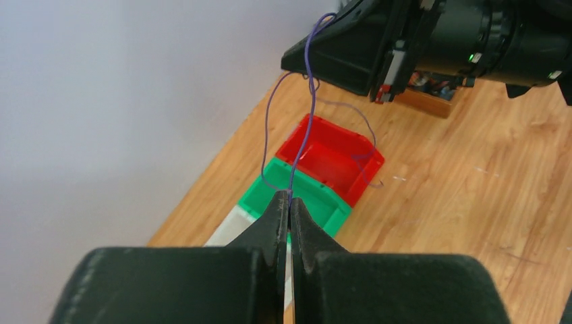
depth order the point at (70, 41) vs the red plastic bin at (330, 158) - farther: The red plastic bin at (330, 158).
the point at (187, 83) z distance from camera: 0.585 m.
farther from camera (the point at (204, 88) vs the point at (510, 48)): The point at (204, 88).
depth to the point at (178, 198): 0.697 m.
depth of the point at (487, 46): 0.198 m.
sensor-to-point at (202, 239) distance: 0.639 m.
